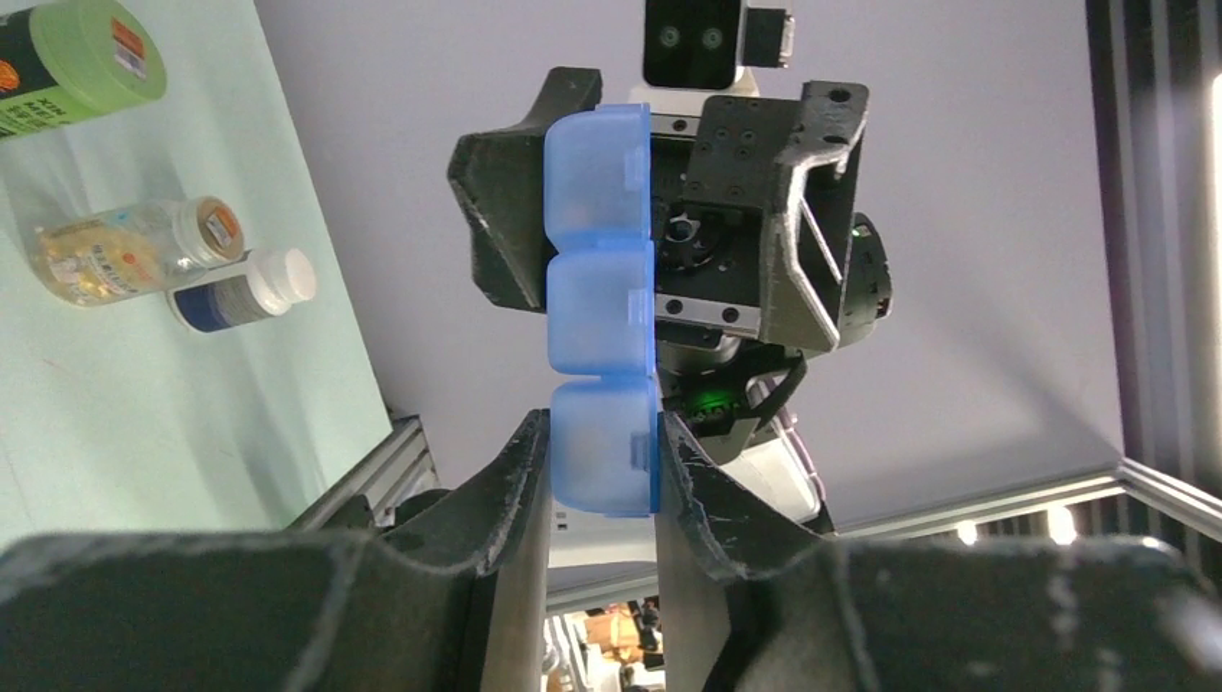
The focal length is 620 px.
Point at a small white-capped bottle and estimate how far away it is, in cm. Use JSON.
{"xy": [252, 289], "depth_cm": 43.0}
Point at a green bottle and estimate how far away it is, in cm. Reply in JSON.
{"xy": [82, 68], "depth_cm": 28.5}
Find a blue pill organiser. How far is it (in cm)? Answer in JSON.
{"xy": [595, 144], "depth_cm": 12.5}
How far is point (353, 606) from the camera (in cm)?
3.5
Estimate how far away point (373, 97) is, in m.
0.747
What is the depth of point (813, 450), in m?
0.842
